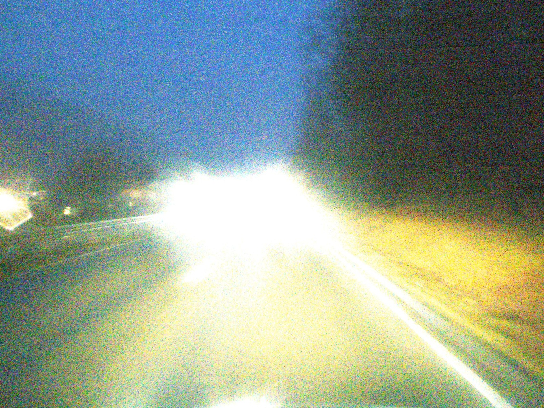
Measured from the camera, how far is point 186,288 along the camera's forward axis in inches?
391

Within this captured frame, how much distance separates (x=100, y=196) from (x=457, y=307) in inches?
2046

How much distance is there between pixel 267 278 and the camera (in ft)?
35.5

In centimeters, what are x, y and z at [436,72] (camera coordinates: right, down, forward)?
(611, -465, 2014)

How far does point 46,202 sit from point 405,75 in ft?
115

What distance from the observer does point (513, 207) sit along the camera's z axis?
1434 centimetres

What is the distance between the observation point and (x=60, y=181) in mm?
58690

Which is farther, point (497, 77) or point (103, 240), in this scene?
point (103, 240)

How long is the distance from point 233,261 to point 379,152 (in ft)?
73.6

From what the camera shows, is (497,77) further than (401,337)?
Yes

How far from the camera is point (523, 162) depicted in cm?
1378

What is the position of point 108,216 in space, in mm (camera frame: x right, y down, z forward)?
(-16417, 1198, 55853)

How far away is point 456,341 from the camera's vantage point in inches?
245

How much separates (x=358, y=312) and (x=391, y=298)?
4.66 ft

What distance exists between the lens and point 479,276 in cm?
986

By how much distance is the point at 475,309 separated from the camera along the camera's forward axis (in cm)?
736

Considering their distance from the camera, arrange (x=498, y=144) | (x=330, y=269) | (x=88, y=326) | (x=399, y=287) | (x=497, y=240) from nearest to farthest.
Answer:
(x=88, y=326), (x=399, y=287), (x=497, y=240), (x=330, y=269), (x=498, y=144)

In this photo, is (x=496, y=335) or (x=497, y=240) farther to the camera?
(x=497, y=240)

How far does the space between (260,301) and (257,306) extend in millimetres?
413

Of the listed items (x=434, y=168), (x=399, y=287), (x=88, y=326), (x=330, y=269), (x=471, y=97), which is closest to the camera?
(x=88, y=326)

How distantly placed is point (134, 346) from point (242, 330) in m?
1.32

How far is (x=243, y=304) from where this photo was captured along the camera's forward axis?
8.42m

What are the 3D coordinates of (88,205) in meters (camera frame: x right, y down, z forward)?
(-18.08, 0.10, 54.98)
